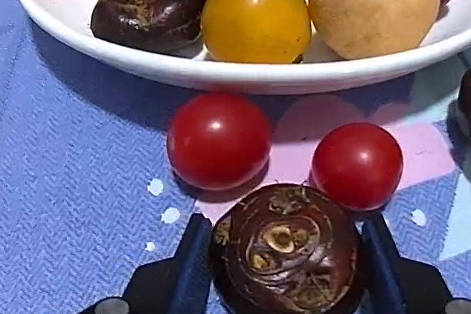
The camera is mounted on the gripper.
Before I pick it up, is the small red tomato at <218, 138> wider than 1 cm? Yes.
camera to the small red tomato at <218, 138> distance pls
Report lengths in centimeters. About 12.3 cm.
